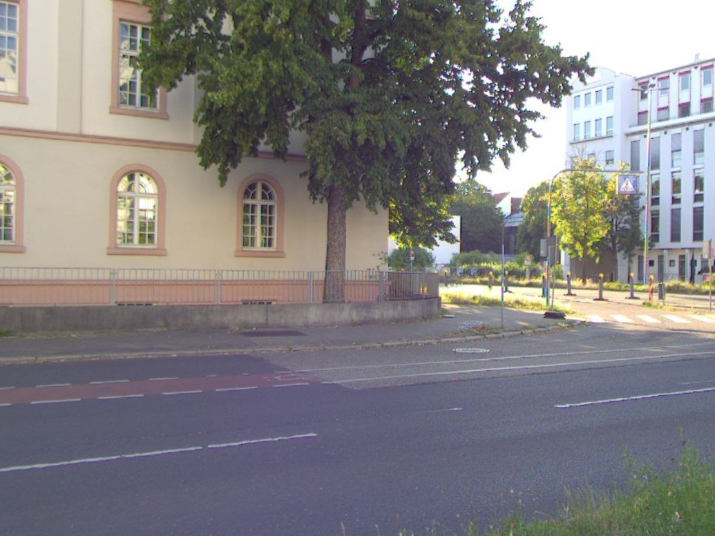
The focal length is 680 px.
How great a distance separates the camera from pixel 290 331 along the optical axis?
616 inches

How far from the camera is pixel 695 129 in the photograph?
63394 mm

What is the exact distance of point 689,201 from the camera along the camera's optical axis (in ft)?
209

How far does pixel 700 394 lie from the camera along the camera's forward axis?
25.8 ft

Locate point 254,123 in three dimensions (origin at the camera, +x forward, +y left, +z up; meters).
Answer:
(18.18, 2.68, 3.66)

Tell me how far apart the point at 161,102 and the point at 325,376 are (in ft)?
43.2

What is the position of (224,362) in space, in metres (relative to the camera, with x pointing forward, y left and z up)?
(11.44, 2.15, -1.50)

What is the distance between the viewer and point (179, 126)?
20.3 metres

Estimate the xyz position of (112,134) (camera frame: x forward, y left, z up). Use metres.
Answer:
(19.46, 6.76, 3.56)

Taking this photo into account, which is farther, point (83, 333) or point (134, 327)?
point (134, 327)

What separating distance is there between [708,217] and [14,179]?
60.6 metres

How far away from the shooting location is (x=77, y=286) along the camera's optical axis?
752 inches

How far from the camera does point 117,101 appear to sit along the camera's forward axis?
19.7 metres

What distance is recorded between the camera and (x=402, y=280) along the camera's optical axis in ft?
65.5

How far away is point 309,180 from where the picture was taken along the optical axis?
743 inches

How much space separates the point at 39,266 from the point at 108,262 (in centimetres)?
165

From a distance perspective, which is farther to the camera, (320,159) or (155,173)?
(155,173)

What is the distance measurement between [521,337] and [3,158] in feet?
45.8

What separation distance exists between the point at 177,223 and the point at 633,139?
60929mm

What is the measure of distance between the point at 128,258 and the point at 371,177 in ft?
25.1

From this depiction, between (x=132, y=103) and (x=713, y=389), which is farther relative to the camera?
(x=132, y=103)

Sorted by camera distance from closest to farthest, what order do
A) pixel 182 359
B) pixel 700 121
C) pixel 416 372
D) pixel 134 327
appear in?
1. pixel 416 372
2. pixel 182 359
3. pixel 134 327
4. pixel 700 121

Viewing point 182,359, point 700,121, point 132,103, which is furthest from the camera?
point 700,121
